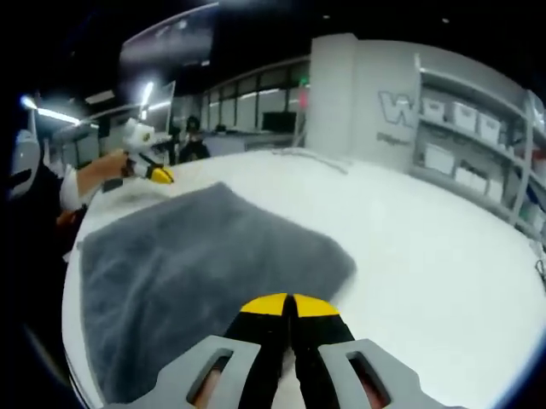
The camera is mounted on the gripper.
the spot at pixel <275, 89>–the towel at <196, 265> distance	4.4 metres.
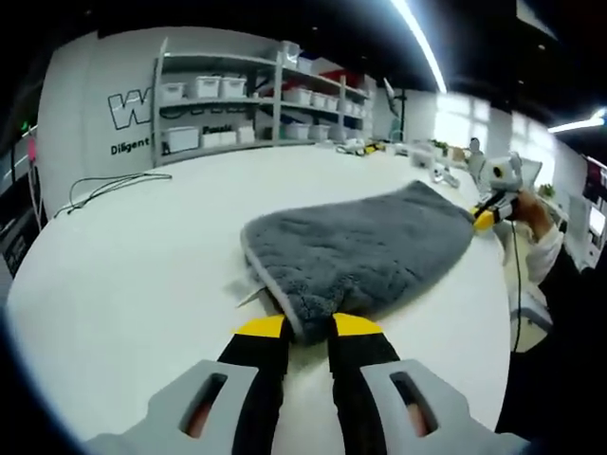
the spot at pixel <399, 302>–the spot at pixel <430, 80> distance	5.9 metres.
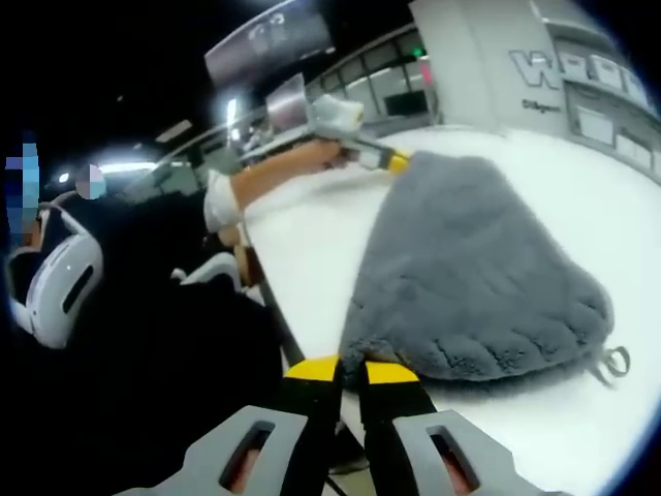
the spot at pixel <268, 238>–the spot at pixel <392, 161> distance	0.2 metres.
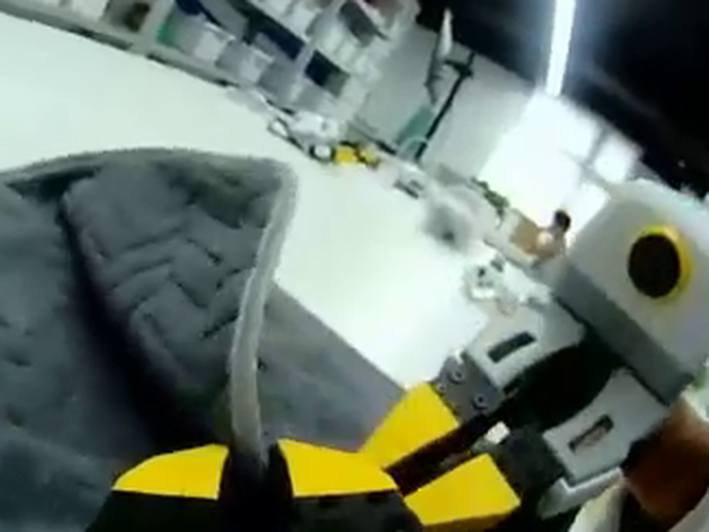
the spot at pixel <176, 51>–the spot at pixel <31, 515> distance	2.9 metres.
